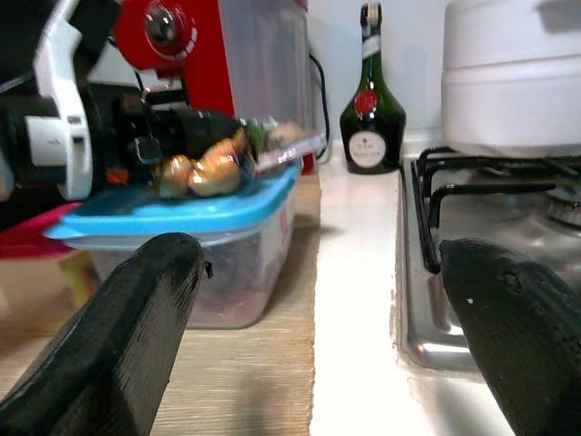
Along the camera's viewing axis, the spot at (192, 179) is 21 cm out.
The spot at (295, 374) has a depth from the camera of 18 cm.
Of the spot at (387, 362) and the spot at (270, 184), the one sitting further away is the spot at (270, 184).
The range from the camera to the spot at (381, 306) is 23 cm.
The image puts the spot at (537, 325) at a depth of 6 cm.
